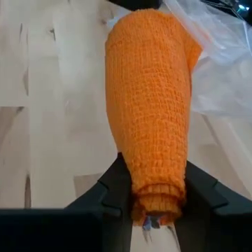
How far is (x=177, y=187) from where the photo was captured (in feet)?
0.253

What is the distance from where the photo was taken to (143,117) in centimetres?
9.0

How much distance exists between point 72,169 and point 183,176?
197 millimetres

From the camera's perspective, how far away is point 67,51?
0.379 meters

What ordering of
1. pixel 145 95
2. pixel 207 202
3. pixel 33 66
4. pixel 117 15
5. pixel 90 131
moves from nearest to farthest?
1. pixel 207 202
2. pixel 145 95
3. pixel 90 131
4. pixel 33 66
5. pixel 117 15

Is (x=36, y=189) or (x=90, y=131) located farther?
(x=90, y=131)

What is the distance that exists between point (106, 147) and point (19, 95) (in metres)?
0.133

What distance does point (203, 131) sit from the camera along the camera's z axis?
0.351 metres

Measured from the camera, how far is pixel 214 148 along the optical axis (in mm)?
335

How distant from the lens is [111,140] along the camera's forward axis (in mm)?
295

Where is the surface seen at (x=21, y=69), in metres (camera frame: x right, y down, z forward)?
(-0.150, -0.081, 0.326)

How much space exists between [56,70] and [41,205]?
0.202 m

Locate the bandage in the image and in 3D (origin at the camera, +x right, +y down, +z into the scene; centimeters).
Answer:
(148, 111), at (0.9, -0.6, 9.1)

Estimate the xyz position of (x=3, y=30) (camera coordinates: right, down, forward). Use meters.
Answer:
(-0.198, -0.154, 0.367)

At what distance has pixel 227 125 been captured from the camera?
1.236 ft

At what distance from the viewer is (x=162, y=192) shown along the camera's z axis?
0.249 ft

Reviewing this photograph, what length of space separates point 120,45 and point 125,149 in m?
0.053

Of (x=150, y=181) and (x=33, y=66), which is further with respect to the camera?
(x=33, y=66)
